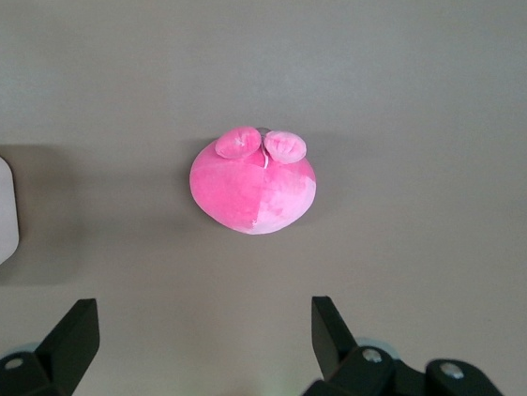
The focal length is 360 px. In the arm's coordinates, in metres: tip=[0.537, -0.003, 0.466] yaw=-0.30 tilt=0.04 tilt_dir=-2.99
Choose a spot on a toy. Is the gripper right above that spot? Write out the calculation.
Toy: pixel (252, 180)
Spot straight below the gripper: (228, 183)
Gap right in the picture ≈ 0.033 m
Gap up in the picture ≈ 0.006 m
Picture right, in the arm's axes = (cos(yaw), sin(yaw)) = (cos(-0.30), sin(-0.30)) = (0.955, -0.296)
Picture up, in the arm's axes = (-sin(yaw), cos(yaw)) = (0.296, 0.955)
Move = gap right × picture right + gap up × picture up = 0.033 × (0.955, -0.296) + 0.006 × (0.296, 0.955) = (0.033, -0.004) m
Goal = tip + move = (0.537, -0.003) + (0.033, -0.004) = (0.570, -0.007) m
Distance to move = √(0.033² + (-0.004)²) = 0.033 m
Lined up (within 0.02 m)? 0.033 ≥ 0.02, so no
